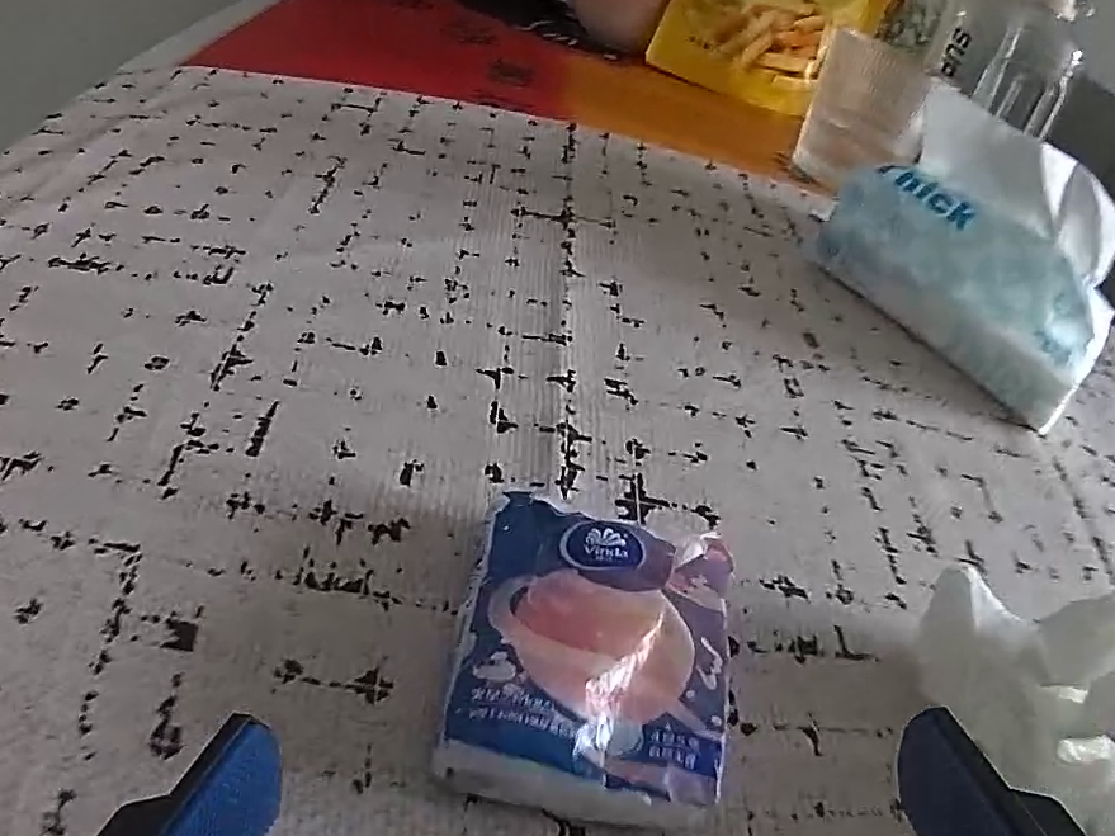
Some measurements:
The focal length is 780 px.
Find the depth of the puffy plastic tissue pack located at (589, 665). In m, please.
0.150 m
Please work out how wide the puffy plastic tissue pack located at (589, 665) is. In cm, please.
5.5 cm
